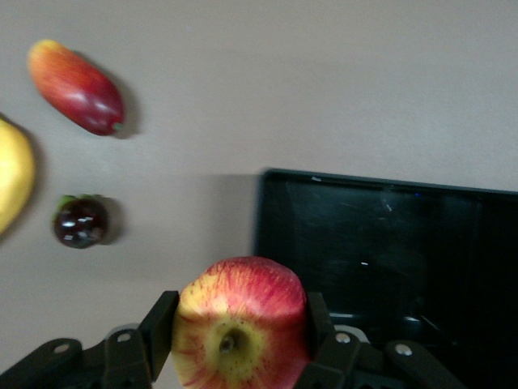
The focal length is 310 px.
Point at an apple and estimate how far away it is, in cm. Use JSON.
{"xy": [239, 320], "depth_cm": 13.4}
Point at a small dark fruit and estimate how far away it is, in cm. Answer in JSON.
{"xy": [80, 222], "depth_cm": 35.3}
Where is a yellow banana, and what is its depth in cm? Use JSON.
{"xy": [10, 175], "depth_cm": 35.9}
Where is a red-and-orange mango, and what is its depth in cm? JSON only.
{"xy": [76, 87], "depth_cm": 33.0}
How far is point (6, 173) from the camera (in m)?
0.358
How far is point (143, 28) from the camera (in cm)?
37.9
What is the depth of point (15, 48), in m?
0.375
